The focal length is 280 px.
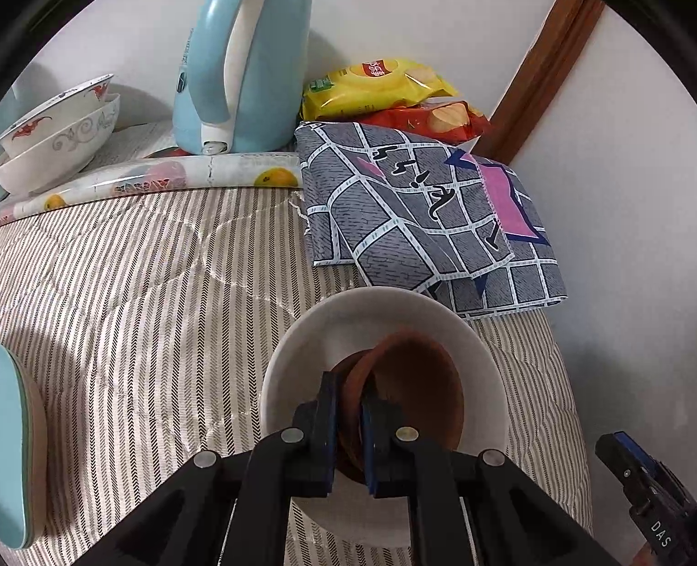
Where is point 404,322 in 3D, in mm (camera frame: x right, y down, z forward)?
(30, 21, 147)

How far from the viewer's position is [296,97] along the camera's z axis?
24.6 cm

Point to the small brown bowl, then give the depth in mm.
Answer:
(414,389), 121 mm

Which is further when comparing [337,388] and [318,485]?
[337,388]

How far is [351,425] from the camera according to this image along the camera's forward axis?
92 millimetres

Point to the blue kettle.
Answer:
(241,69)

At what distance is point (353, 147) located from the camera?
0.694ft

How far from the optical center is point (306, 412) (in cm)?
8.7

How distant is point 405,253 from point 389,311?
3.5cm

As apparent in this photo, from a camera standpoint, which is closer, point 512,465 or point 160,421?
point 512,465

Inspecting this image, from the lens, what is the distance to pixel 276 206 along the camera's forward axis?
0.776 ft

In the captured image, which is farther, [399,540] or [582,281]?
[582,281]

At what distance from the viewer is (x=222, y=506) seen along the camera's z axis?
0.05 m

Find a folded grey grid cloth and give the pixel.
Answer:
[424, 220]

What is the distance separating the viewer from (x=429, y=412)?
117 mm

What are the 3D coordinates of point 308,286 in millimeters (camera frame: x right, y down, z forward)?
(-28, 2, 197)

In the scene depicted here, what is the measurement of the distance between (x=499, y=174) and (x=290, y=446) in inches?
12.85

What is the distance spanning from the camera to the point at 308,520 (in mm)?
110

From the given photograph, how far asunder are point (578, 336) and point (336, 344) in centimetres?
39.7

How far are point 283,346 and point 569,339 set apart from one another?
43.1cm

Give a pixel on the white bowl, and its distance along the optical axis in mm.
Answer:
(300, 343), 118 mm
